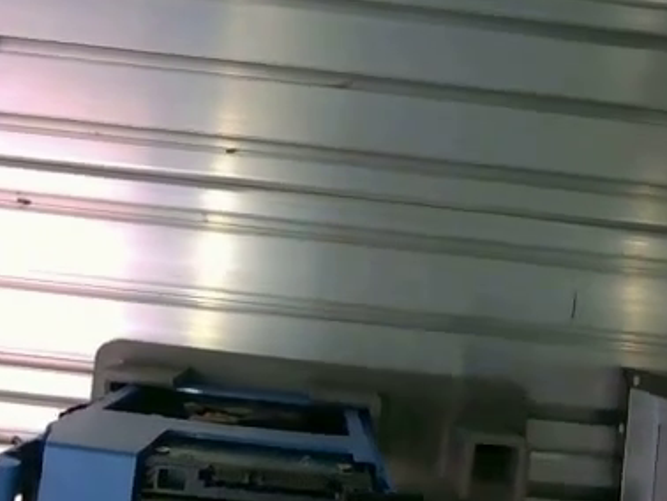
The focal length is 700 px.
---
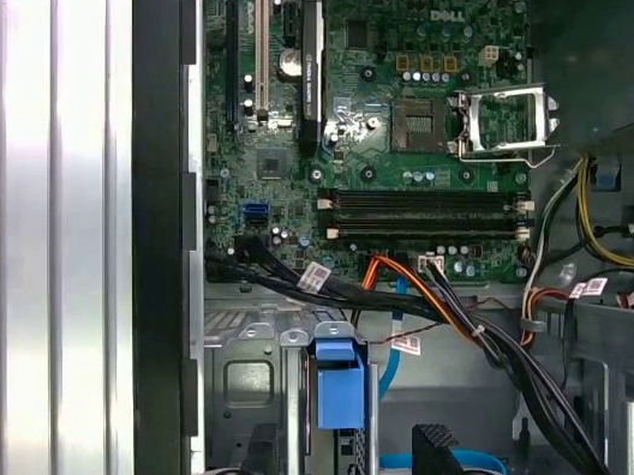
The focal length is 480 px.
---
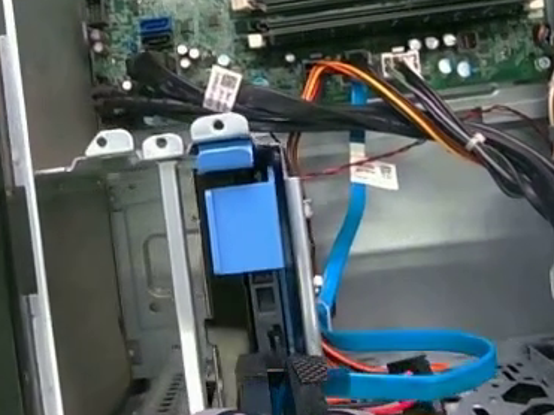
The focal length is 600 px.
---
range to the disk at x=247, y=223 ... 18.0 centimetres.
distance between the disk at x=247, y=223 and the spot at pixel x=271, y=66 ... 15.6 centimetres.
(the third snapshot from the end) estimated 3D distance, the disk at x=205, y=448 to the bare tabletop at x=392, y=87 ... 22.1 centimetres.
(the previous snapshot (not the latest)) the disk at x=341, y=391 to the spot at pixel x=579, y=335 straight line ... 18.7 centimetres.
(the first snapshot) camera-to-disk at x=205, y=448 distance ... 21.9 centimetres.
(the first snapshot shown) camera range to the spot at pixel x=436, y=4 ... 36.9 centimetres.
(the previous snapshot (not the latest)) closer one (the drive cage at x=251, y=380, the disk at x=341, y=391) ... The disk.
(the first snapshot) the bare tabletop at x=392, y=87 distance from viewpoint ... 36.8 centimetres.
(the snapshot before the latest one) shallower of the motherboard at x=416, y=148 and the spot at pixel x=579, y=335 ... The spot at pixel x=579, y=335.
